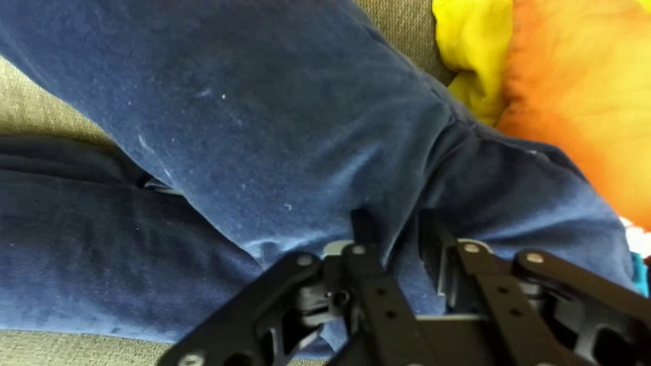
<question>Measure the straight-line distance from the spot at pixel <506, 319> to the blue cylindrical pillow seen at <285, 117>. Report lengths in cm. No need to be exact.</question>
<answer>11 centimeters</answer>
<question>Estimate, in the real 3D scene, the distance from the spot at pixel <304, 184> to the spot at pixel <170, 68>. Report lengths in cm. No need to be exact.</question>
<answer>8 centimeters</answer>
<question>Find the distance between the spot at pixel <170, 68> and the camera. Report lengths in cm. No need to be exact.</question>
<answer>16 centimeters</answer>
